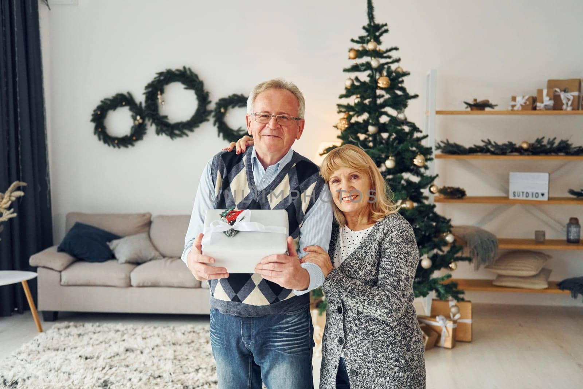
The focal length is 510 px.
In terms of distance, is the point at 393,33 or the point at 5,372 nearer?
the point at 5,372

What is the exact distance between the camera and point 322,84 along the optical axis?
15.3ft

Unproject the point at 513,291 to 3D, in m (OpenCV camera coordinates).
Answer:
(1.80, 0.79, 4.16)

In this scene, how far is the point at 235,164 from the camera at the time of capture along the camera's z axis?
5.15 feet

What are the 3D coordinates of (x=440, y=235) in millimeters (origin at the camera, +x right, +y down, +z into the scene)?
(999, 274, 3441)

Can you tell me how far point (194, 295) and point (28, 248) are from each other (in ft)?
5.23

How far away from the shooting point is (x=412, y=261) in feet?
5.00

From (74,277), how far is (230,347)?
290 cm

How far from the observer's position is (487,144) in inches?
164

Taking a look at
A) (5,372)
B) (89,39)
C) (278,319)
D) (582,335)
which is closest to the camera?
(278,319)

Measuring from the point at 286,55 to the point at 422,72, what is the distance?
122cm

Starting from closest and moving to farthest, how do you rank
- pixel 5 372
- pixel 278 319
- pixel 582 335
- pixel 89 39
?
pixel 278 319, pixel 5 372, pixel 582 335, pixel 89 39

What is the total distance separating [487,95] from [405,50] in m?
0.82

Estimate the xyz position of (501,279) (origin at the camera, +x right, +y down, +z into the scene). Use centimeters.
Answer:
(174, 70, 424)

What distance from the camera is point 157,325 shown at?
4000 millimetres

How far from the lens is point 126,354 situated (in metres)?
3.36

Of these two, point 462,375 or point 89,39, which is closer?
point 462,375

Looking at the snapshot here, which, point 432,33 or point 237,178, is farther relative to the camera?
point 432,33

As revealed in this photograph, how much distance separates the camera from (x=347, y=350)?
5.17 feet

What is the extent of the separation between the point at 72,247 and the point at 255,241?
330 cm

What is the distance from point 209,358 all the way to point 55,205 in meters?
2.54

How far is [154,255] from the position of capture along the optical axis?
4297 mm

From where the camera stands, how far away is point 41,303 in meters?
4.01
